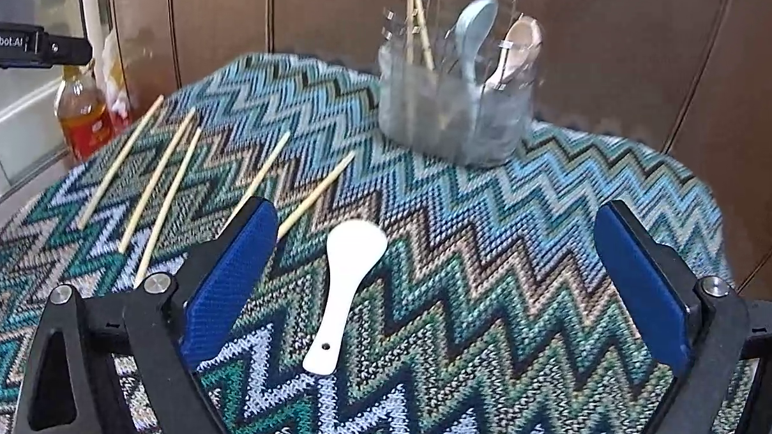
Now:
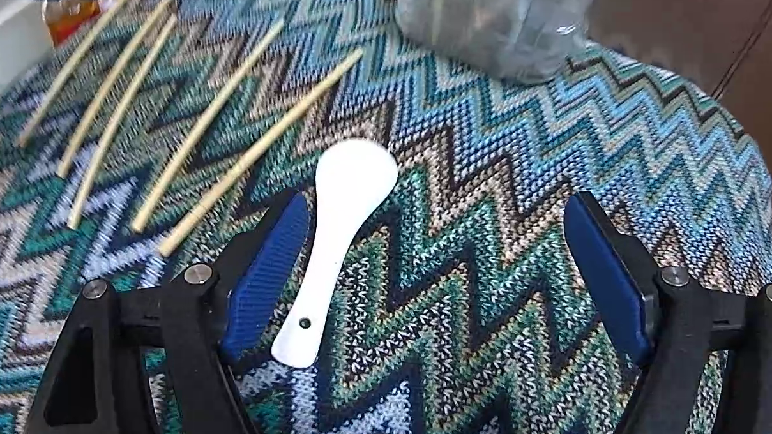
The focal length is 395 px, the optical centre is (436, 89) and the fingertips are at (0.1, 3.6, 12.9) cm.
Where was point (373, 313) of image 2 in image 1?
[375, 338]
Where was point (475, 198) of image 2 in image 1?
[447, 256]
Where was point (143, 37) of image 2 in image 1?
[176, 145]
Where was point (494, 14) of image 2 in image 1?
[454, 117]
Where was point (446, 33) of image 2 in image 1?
[418, 134]
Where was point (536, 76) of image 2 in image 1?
[495, 160]
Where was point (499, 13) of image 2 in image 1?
[458, 115]
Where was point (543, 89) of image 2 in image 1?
[501, 170]
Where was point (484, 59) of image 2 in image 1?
[452, 152]
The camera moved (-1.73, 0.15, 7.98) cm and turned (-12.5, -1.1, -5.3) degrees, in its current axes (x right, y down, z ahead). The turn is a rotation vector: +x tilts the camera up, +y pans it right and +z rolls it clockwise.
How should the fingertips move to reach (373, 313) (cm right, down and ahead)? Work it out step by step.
Same point in image 1: (375, 338)
Lens distortion: too large to triangulate
Depth ≈ 15.4 cm
Right of the camera ≈ -2.8 cm
Down from the camera ≈ 10.0 cm
From the fingertips = (right, down, depth) - fingertips = (-2.8, 10.0, 15.4) - (0.1, 3.6, 12.9) = (-2.9, 6.4, 2.5) cm
Between the fingers? no
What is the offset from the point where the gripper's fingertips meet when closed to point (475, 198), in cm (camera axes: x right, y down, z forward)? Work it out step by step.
Same point in image 1: (447, 256)
Lens distortion: too large to triangulate
Depth ≈ 21.4 cm
Right of the camera ≈ 2.2 cm
Down from the camera ≈ 6.1 cm
From the fingertips = (right, down, depth) - fingertips = (2.2, 6.1, 21.4) - (0.1, 3.6, 12.9) = (2.1, 2.5, 8.5) cm
Between the fingers? no
